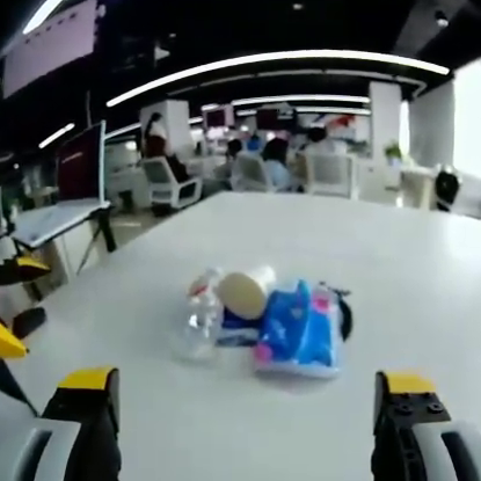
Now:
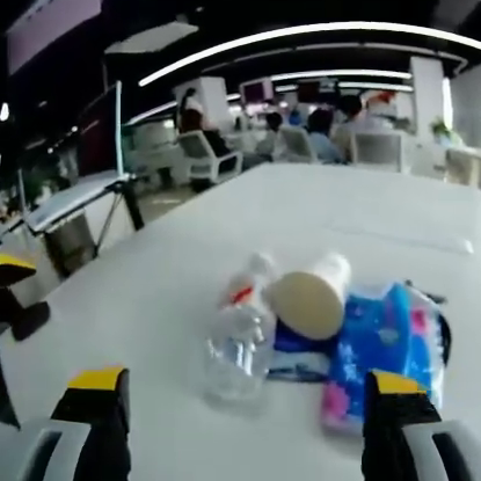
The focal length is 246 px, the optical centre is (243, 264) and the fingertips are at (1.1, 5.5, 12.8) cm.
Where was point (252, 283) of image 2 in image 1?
[206, 284]
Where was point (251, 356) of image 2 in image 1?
[207, 330]
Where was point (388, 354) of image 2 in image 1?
[298, 324]
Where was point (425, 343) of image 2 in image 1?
[327, 318]
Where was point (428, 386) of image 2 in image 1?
[328, 344]
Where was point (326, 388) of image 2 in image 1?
[256, 346]
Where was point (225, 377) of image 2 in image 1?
[188, 345]
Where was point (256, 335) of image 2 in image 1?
[209, 316]
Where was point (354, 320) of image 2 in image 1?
[275, 305]
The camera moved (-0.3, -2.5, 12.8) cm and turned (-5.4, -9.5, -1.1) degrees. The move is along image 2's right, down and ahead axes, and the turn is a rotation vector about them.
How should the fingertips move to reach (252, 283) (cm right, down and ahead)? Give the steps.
In image 1: (206, 284)
Lens distortion: small
With the camera's turn undone = (206, 284) rotated by (5.4, 9.5, 1.1) degrees = (247, 260)
Parallax in y = 260 - 283 = -23 px
Pixels from centre = 260 - 264 = -4 px
Depth = (focal length × move down - pixels from centre × move ahead) / parallax = (246 × (-2.5) - (-4) × 12.8) / (-23) = (-615 - (-51.2)) / (-23) = -563.8 / (-23) = 24.5 cm
Right of the camera = (x - centre x) × depth / focal length = (252 - 243) × 24.5 / 246 = 0.9 cm
Down from the camera = (y - centre y) × depth / focal length = (283 - 264) × 24.5 / 246 = 1.9 cm
From the fingertips = (right, down, depth) - fingertips = (0.9, 1.9, 24.5) - (1.1, 5.5, 12.8) = (-0.2, -3.6, 11.7) cm
If I closed now, would that point be between the fingertips? no
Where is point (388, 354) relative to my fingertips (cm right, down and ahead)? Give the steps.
In image 1: (298, 324)
Lens distortion: too large to triangulate
Estimated depth ≈ 16.8 cm
Right of the camera ≈ 12.0 cm
Down from the camera ≈ 7.4 cm
From the fingertips = (right, down, depth) - fingertips = (12.0, 7.4, 16.8) - (1.1, 5.5, 12.8) = (10.9, 1.9, 4.0) cm
If I closed now, would that point be between the fingertips? no
